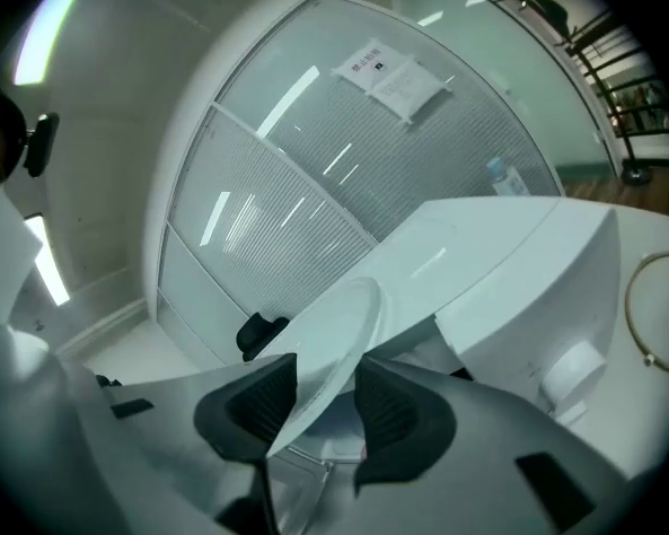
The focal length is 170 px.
what's the real distance the spot at (288, 286) to the spot at (456, 161)
Answer:
111.9 centimetres.
In this picture, how far from the camera is the spot at (220, 318)?
Answer:
133.1 centimetres.
How far away from the viewer does the spot at (300, 129) sit?
Answer:
70.7 centimetres.
what is the distance from camera to the spot at (269, 191) minus the distance to the spot at (456, 161)
Answer:
24.2 centimetres.
